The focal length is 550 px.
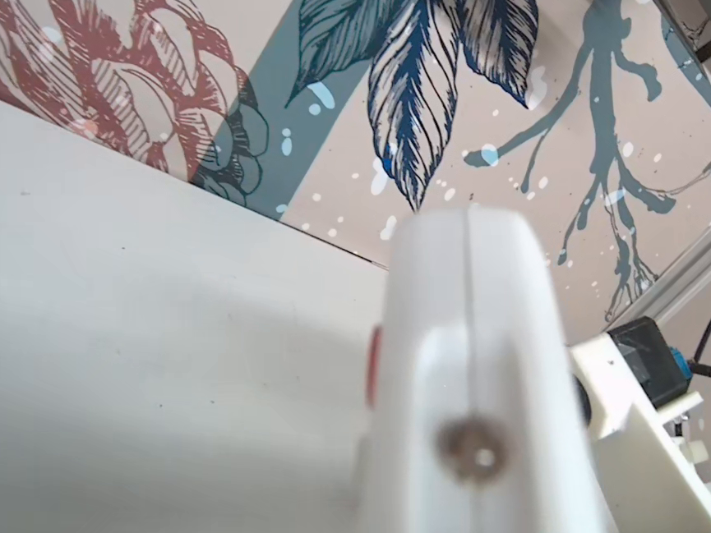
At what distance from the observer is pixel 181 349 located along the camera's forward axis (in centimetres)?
34.7

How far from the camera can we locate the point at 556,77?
1.790 feet

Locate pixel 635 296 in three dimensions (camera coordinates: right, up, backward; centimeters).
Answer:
(43.4, -4.4, -79.3)

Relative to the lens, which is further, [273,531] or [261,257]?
[261,257]

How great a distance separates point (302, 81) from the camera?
492 millimetres

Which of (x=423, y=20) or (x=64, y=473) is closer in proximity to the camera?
(x=64, y=473)

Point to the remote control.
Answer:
[477, 499]

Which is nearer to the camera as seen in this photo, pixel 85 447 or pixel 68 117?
pixel 85 447

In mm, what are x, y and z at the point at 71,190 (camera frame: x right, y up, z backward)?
(-174, 46, -388)

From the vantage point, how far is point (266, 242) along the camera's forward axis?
0.484 m

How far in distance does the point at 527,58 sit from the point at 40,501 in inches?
19.36

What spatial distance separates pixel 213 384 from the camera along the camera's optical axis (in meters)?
0.342

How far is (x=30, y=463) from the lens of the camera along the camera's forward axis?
10.10 inches

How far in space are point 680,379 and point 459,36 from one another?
390mm

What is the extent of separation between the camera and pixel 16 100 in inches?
17.67

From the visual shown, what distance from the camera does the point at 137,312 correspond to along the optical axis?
0.347 meters

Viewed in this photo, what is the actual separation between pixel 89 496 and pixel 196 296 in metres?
0.147

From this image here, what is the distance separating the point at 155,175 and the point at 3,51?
11.9cm
